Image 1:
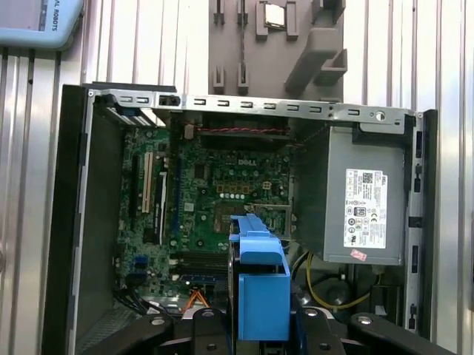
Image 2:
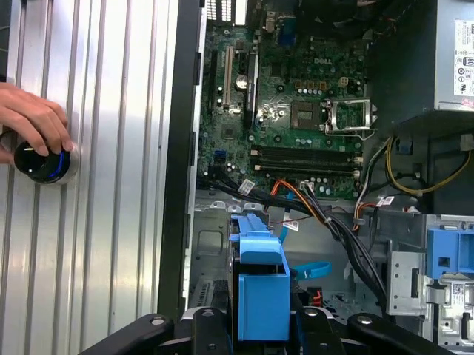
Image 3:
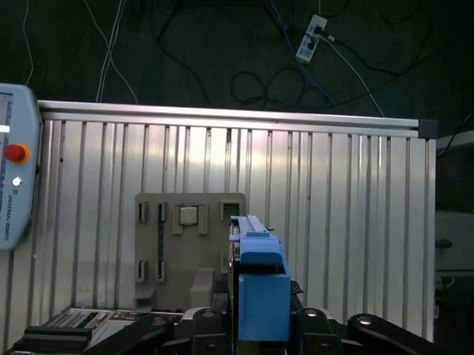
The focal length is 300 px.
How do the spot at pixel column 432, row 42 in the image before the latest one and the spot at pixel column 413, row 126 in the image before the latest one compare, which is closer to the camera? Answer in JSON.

{"result": "spot at pixel column 432, row 42 in the image before the latest one"}

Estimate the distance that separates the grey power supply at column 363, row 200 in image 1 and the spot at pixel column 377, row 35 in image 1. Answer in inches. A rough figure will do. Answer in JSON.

{"result_in": 13}

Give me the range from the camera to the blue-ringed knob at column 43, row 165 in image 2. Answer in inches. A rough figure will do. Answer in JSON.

{"result_in": 15}

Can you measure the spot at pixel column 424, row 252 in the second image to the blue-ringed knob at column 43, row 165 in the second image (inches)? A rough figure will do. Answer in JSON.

{"result_in": 18}

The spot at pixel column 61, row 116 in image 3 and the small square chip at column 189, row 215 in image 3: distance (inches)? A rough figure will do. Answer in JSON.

{"result_in": 12}

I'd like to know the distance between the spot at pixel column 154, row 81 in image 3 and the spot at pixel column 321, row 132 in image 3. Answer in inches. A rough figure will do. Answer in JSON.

{"result_in": 43}

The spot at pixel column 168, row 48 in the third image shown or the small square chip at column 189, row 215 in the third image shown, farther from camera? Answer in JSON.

{"result": "spot at pixel column 168, row 48 in the third image shown"}

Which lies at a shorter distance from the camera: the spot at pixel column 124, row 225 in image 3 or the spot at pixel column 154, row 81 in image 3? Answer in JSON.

{"result": "spot at pixel column 124, row 225 in image 3"}

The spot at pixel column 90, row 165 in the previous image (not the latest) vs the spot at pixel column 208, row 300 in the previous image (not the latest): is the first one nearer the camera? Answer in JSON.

{"result": false}

